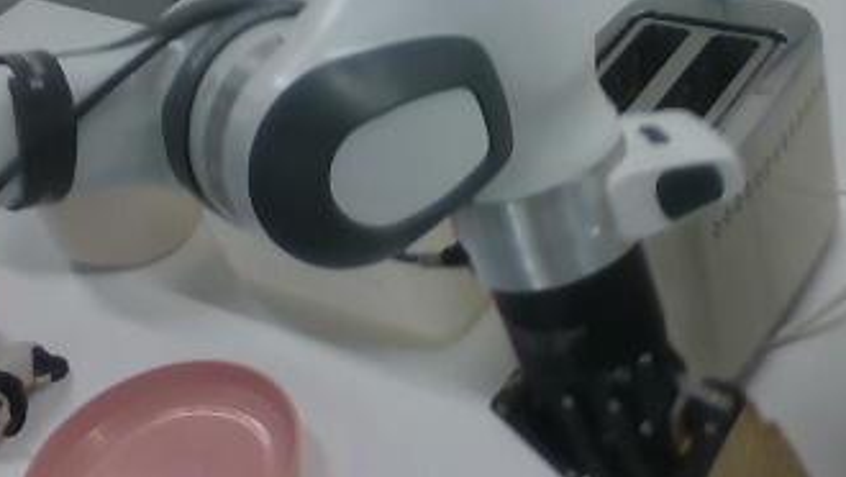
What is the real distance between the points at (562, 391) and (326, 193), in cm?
21.1
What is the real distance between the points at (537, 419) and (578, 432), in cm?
3.3
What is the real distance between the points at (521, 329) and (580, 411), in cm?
6.5
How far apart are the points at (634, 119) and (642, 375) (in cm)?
11.9
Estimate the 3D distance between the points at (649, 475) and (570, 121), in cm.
19.9
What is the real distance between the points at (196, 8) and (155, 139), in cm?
6.5
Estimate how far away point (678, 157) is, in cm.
68.9
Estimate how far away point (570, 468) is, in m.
0.78
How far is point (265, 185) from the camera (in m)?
0.60
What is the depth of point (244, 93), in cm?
62.0
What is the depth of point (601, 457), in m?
0.76
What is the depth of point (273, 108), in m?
0.60
